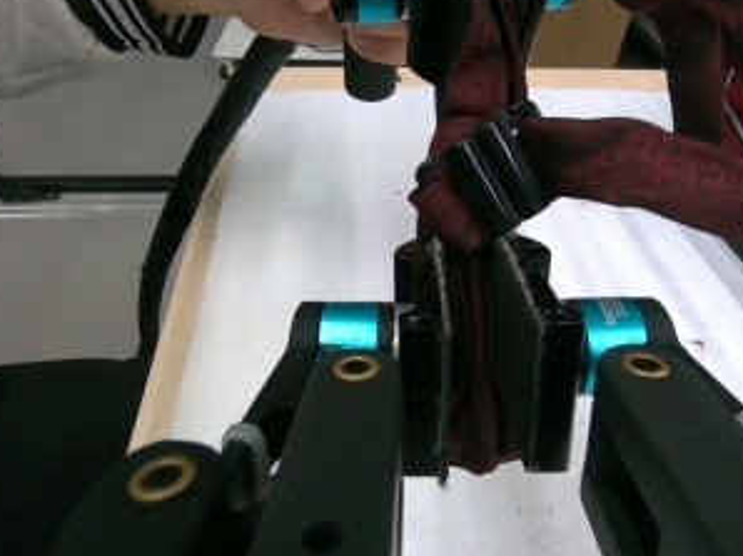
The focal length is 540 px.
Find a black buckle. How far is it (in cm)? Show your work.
Pixel: (497, 183)
Endpoints: (472, 136), (525, 218)
Apparent span = sqrt((525 - 472)^2 + (218 - 136)^2) = 98 px
Real span ≈ 1.7 cm
Distance = focal length * real span / apparent span = 540 * 1.7 / 98 = 9.4 cm
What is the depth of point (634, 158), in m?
0.089
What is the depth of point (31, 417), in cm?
36.0
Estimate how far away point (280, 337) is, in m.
0.272
